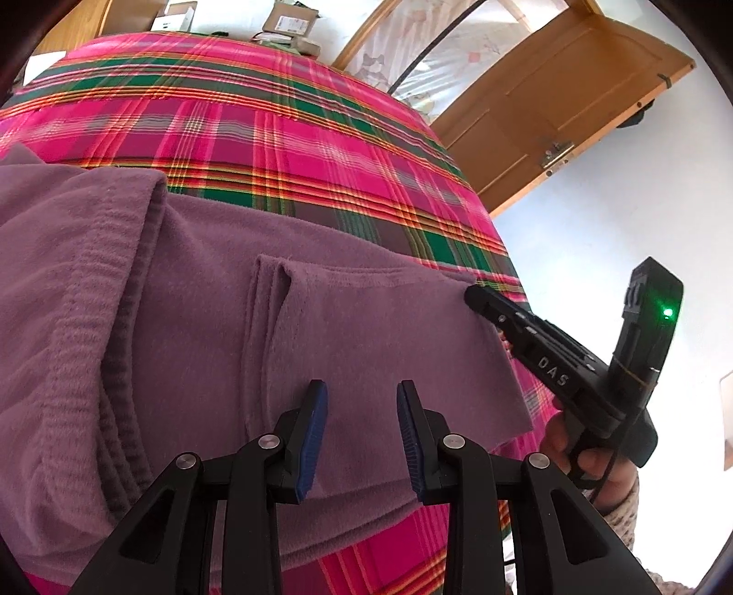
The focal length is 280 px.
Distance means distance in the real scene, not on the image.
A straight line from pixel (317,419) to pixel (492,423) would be 14cm long.
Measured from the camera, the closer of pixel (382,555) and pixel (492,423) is pixel (382,555).
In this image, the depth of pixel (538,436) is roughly 24cm.
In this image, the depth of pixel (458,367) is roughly 17cm.
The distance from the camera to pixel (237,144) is 18cm.
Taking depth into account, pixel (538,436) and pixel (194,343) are 32cm apart.
